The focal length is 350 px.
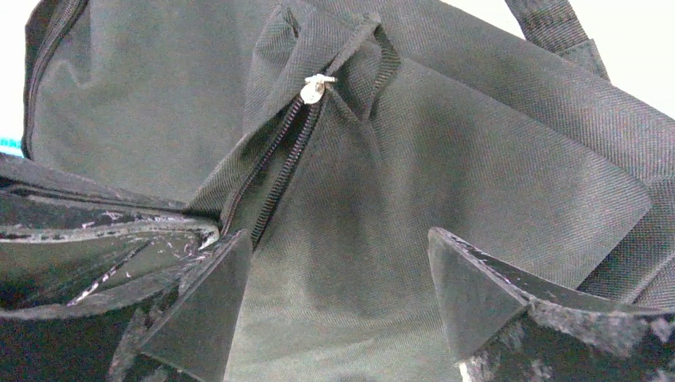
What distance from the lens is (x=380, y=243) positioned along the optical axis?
6.95 inches

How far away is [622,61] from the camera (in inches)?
7.83

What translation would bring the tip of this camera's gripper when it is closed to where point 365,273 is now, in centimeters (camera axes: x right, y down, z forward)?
(1.4, 2.3, 3.2)

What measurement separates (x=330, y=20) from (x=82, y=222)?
0.403ft

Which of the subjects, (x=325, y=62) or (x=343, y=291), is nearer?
(x=325, y=62)

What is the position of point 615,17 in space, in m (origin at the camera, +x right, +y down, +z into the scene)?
(0.160, -0.104, 0.198)

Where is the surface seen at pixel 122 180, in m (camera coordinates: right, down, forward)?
(-0.164, -0.011, 0.258)

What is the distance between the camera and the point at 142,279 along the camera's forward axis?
92mm

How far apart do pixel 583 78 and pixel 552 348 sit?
0.436ft

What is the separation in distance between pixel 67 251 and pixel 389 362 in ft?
0.559

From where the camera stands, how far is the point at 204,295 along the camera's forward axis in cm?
10.0

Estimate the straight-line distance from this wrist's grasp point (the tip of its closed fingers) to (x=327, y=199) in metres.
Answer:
0.027

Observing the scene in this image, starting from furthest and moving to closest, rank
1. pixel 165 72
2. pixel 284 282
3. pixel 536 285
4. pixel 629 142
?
pixel 165 72 > pixel 284 282 > pixel 629 142 > pixel 536 285

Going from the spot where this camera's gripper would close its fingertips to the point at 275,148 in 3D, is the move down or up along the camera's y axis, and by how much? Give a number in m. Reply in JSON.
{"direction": "up", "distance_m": 0.039}

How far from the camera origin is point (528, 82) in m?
0.152

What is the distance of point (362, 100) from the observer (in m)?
0.158

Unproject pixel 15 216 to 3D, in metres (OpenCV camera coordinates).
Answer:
(-0.088, 0.006, 0.092)

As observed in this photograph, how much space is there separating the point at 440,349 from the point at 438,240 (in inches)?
3.45

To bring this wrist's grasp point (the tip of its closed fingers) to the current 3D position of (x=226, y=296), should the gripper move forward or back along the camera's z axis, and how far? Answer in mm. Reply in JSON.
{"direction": "back", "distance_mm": 31}

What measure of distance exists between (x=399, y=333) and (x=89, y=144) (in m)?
0.257

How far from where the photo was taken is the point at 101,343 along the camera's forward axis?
0.058m

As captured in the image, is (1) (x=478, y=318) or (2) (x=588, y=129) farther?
(2) (x=588, y=129)

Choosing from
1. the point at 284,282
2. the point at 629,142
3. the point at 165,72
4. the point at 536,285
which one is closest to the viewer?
the point at 536,285

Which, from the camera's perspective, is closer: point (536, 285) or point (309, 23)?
point (536, 285)

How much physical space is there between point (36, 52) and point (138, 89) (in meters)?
0.083

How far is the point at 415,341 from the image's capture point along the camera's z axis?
191 mm

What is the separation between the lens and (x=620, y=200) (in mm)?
149
